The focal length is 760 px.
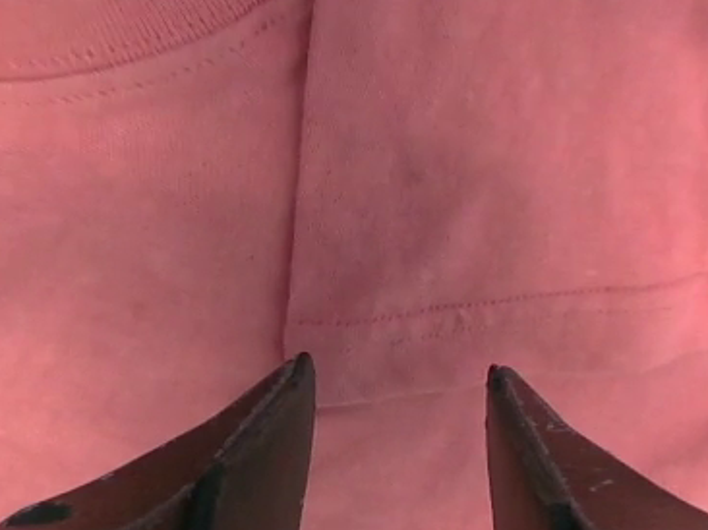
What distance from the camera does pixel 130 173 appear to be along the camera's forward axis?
0.153 metres

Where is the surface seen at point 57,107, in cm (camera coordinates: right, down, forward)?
(-5.4, -2.9, 14.6)

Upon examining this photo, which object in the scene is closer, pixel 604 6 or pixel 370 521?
pixel 604 6

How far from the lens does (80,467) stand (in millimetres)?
174

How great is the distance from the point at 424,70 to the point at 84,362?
9.4cm

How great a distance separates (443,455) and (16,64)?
0.131 metres

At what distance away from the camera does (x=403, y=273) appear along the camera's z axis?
173 millimetres

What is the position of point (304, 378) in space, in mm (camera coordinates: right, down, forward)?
(-9, 21, 139)

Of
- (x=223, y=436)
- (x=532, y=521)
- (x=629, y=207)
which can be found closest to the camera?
(x=532, y=521)

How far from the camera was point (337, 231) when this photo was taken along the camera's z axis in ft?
0.544

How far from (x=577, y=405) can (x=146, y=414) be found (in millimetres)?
110

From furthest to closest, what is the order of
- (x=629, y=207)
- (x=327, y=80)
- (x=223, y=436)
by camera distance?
(x=629, y=207) → (x=327, y=80) → (x=223, y=436)

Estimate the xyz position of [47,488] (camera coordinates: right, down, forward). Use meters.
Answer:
(-0.068, 0.050, 0.174)

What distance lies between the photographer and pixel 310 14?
0.489ft

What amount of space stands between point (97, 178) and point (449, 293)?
0.262 ft

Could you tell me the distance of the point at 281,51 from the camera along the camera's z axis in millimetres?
151

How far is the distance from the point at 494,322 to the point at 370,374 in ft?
0.108

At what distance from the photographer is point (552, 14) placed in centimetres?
15.9

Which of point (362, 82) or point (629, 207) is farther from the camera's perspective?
point (629, 207)

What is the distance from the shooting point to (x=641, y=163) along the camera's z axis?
176mm

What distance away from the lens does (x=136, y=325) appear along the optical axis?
0.165 m

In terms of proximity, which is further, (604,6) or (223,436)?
(604,6)

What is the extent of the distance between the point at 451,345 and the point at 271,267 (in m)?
0.048
